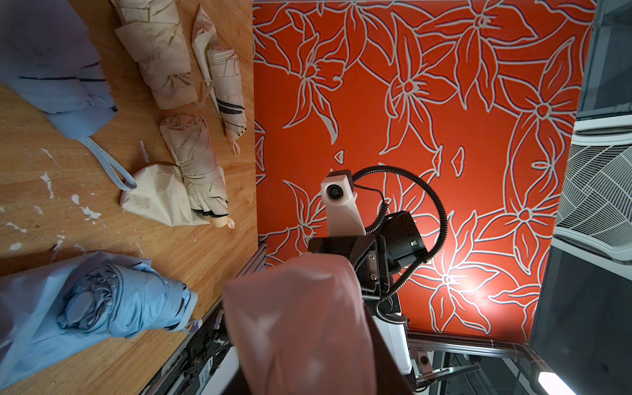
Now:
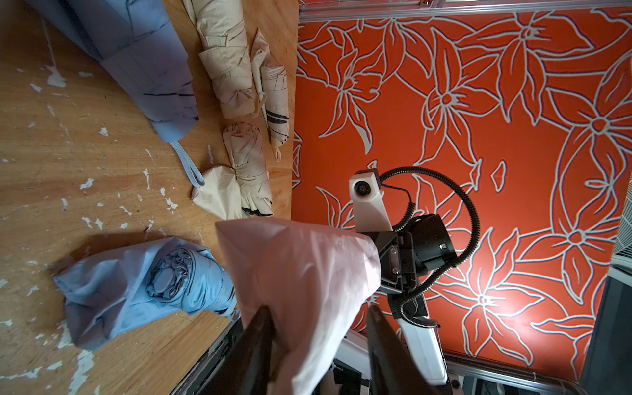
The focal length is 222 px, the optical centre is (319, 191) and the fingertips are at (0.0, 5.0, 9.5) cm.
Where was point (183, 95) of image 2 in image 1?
[86, 80]
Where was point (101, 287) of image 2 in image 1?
out of view
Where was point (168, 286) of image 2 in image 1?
[85, 314]
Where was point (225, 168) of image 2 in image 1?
[163, 167]
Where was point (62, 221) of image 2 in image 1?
out of view
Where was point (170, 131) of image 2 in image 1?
[75, 125]
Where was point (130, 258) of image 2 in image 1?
[20, 289]
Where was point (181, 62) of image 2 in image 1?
[77, 37]
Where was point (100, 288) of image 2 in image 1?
out of view
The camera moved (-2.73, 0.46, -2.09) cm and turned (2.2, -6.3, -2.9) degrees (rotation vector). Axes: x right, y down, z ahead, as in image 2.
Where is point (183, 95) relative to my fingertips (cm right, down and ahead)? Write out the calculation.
Same point in image 1: (86, 80)
Lens distortion: small
Corrected for the turn = (86, 80) rotated by (-2.2, 6.3, 2.9) degrees = (140, 91)
Parallax in x = 140 - 183 = -43 px
Pixels from centre = 140 - 319 = -179 px
Depth = (focal length · move right - pixels from centre · move ahead) / parallax = (222 · (-2.73) - (-179) · (-2.09)) / (-43) = (-606.06 - 374.11) / (-43) = -980.17 / (-43) = 22.8 cm
Right of the camera ≈ -14.1 cm
Down from the camera ≈ -9.2 cm
From the fingertips = (right, down, depth) - fingertips = (-14.1, -9.2, 22.8) - (0.0, 5.0, 9.5) = (-14.1, -14.2, 13.3) cm
Between the fingers? no
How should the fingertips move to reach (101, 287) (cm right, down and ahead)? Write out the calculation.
Same point in image 1: out of view, so can't triangulate
Depth by eye ≈ 18.5 cm
Right of the camera ≈ -18.3 cm
Down from the camera ≈ 7.5 cm
From the fingertips = (right, down, depth) - fingertips = (-18.3, 7.5, 18.5) - (0.0, 5.0, 9.5) = (-18.3, 2.5, 9.0) cm
Between the fingers? no
